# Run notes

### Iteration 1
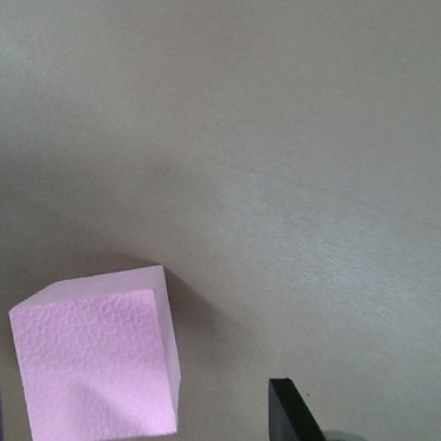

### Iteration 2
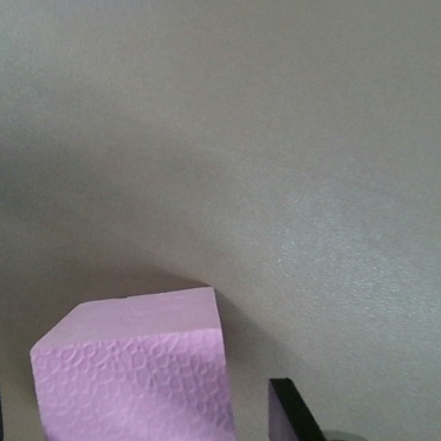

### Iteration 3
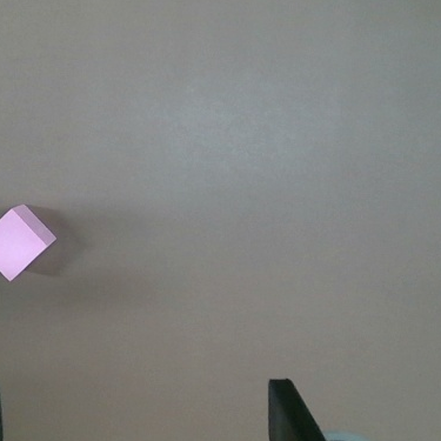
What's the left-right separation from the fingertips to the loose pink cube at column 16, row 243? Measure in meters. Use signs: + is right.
-0.156

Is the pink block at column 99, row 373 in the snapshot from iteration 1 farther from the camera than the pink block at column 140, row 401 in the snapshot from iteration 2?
yes

